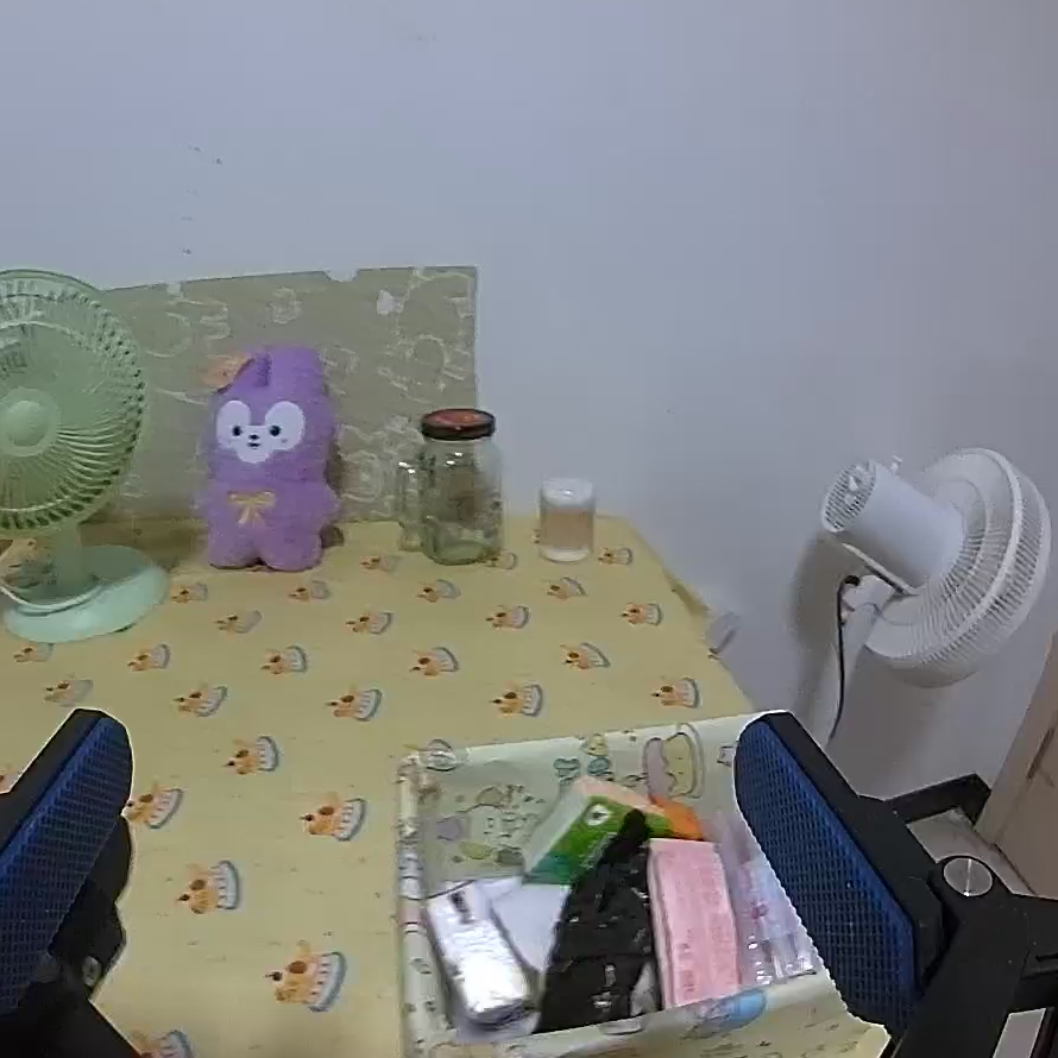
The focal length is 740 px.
A tool is carried from the pink pack at (693, 923) straight over to the purple plush toy. Does it head right or left in the picture? Format: JSON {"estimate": "left"}
If I pad the canvas so the pink pack at (693, 923) ends up centred, which side needs the extra padding, left or right? Format: JSON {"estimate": "right"}
Towing the pink pack at (693, 923) and the purple plush toy away from the lens together, is the pink pack at (693, 923) the trailing one? Format: JSON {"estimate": "yes"}
In a mirror-image copy of this photo, is the purple plush toy to the right or left of the green tissue pack at (586, 833)? Format: JSON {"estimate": "right"}
If you set aside whichever of the pink pack at (693, 923) and the purple plush toy is farther from the camera, is the pink pack at (693, 923) what remains? Format: JSON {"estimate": "yes"}
